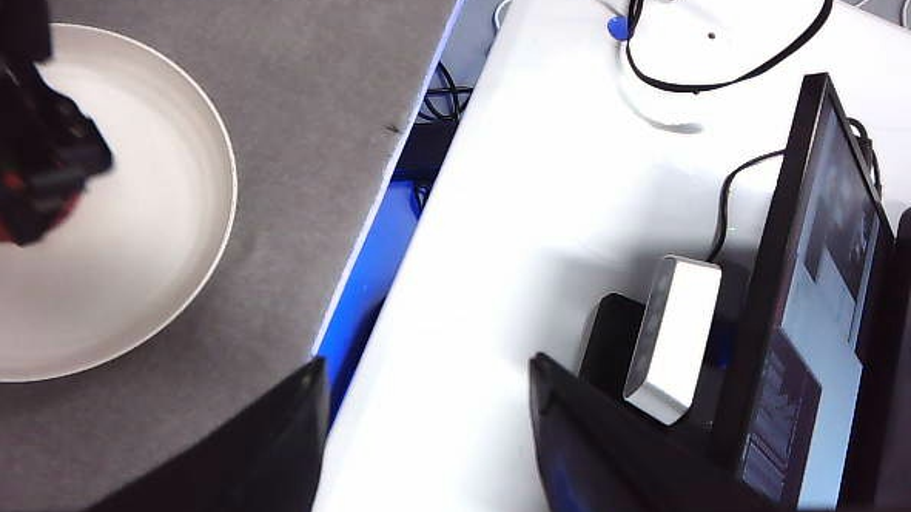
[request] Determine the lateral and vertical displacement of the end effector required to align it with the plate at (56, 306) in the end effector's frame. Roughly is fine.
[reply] left: 0.20 m and down: 0.09 m
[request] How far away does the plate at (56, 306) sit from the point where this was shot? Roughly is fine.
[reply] 0.37 m
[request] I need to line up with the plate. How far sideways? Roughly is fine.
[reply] left: 0.20 m
